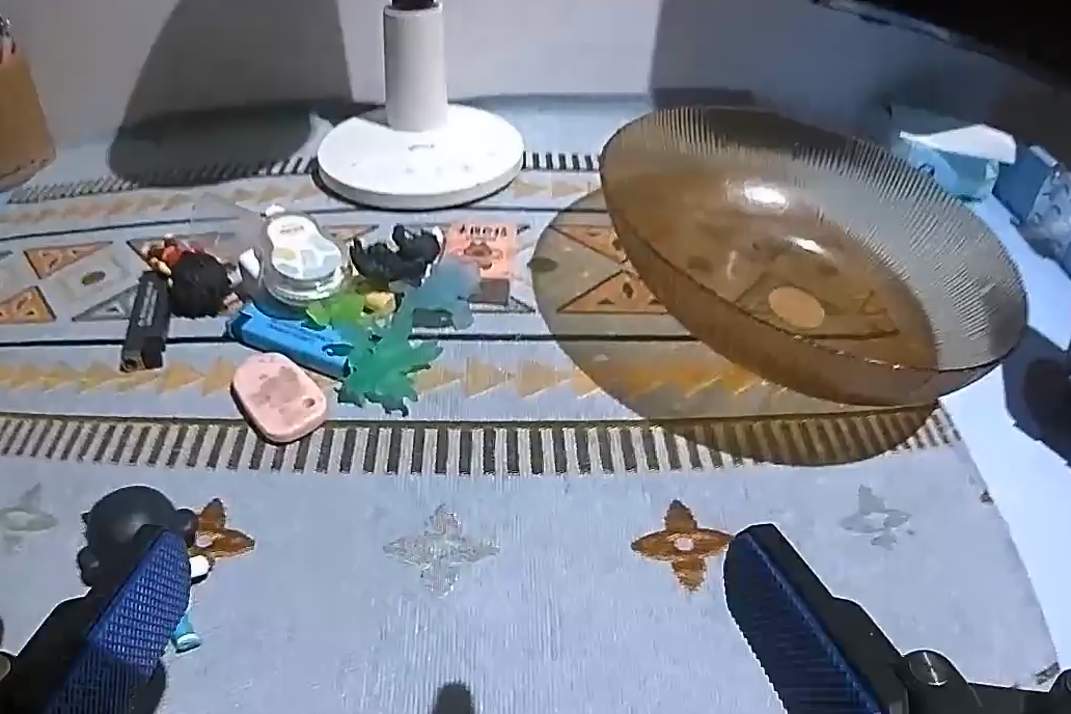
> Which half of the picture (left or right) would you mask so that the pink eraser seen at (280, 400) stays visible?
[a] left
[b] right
b
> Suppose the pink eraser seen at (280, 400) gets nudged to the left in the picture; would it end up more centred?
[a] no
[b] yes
a
